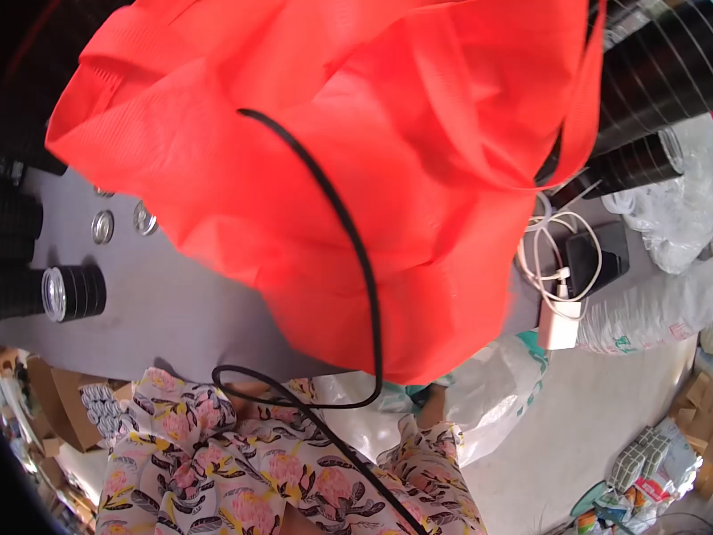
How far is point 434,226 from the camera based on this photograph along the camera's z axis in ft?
0.612

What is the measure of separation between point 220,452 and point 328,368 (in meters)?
0.145

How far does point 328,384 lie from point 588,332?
940 mm

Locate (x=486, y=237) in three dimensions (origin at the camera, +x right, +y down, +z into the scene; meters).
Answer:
(0.082, -0.019, 0.158)

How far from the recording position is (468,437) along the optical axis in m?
0.403

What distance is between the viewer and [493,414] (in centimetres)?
37.2

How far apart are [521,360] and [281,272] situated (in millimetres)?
538

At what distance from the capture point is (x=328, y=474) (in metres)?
0.200

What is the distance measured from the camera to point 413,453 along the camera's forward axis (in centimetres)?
32.3

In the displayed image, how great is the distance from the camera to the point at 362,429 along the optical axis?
493 millimetres

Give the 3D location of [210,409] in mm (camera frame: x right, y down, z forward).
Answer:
(-163, 153, 238)

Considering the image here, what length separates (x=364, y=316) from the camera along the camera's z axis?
15.2 cm

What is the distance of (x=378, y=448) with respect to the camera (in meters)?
0.480

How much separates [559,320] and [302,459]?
307mm

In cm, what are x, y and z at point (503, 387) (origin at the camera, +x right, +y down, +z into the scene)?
(25.0, 21.3, 39.5)

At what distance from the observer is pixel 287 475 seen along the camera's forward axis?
0.646 feet

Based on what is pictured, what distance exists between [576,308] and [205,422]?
42.9cm
